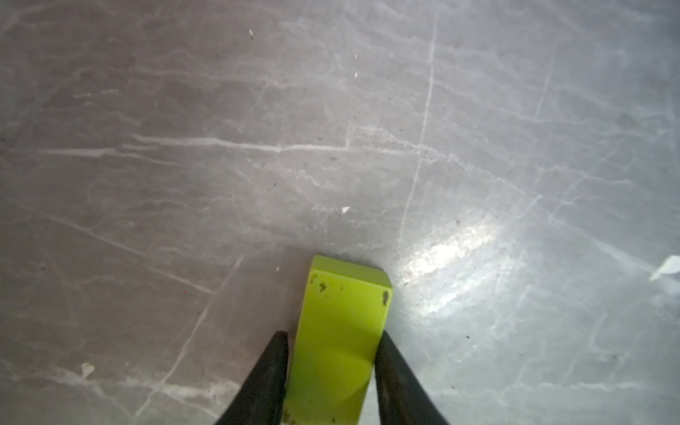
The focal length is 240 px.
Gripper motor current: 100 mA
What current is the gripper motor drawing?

100 mA

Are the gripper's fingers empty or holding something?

The gripper's fingers appear to be holding something between them.

Given 20 centimeters, is the grey marble tabletop at (220,147) nearer the camera than that? Format: JSON

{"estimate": true}

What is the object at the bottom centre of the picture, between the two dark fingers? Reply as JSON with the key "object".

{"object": "lime green block"}

distance camera the flat lime-green wooden brick at (342,316)
Give it in cm. Format: JSON

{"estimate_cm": 8.3}

Estimate the camera's range to the spot at (297,374). Give it in cm. Format: JSON

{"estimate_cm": 8.7}

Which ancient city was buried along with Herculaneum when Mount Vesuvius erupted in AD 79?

Pompeii

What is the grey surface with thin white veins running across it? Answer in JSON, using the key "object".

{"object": "marble-patterned surface"}

